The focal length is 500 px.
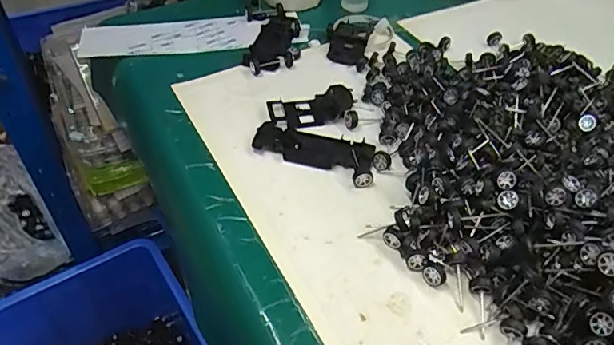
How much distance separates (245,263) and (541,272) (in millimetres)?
242

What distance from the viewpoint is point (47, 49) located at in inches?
39.94

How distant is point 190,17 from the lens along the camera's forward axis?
698mm

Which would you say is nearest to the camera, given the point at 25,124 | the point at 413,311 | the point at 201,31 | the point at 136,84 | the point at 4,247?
the point at 413,311

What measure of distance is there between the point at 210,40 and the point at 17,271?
0.718 metres

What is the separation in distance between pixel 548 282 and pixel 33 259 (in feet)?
3.289

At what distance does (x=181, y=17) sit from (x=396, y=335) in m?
0.527

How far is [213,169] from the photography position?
498mm

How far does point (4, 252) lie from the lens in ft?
3.414

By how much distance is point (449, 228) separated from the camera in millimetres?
428

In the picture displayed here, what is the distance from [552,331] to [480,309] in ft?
0.176

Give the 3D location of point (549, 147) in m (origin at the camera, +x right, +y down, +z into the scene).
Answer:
(0.243, -0.025, 0.498)

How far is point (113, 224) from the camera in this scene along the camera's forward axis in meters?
1.005

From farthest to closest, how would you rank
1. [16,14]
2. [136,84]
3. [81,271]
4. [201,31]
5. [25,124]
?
[16,14]
[81,271]
[25,124]
[201,31]
[136,84]

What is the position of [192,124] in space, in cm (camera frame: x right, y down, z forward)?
(-12.5, -5.2, 54.1)

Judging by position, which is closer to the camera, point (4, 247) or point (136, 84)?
point (136, 84)

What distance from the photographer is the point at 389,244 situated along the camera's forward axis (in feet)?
1.447

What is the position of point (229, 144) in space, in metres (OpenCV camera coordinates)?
(-0.080, -0.028, 0.514)

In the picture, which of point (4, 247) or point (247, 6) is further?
point (4, 247)

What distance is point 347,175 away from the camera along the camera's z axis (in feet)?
1.637

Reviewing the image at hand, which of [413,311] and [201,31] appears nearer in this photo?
[413,311]

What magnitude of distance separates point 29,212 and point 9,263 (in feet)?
0.566

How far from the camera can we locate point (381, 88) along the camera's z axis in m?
0.587
